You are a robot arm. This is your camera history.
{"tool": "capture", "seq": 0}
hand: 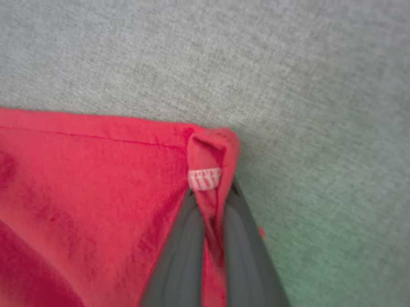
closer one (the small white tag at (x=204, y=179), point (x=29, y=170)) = small white tag at (x=204, y=179)
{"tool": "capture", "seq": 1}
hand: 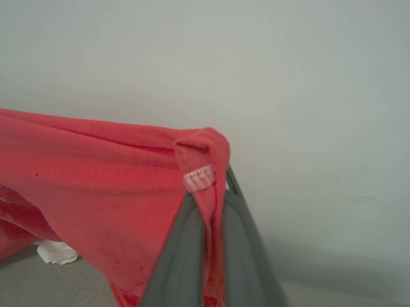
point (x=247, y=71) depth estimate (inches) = 8.6
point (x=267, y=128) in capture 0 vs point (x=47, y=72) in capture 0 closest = point (x=267, y=128) in capture 0
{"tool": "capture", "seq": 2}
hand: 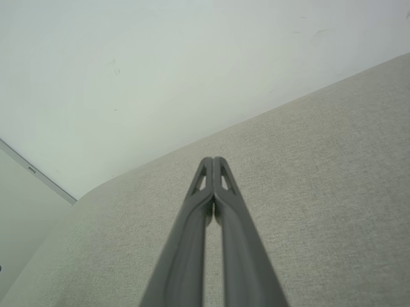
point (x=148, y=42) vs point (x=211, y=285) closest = point (x=211, y=285)
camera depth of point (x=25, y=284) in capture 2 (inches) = 17.4
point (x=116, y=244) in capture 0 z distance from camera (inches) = 4.1
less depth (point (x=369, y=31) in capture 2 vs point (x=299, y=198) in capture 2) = point (x=299, y=198) in capture 2
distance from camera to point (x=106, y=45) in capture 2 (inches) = 23.9
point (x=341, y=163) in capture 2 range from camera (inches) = 9.8
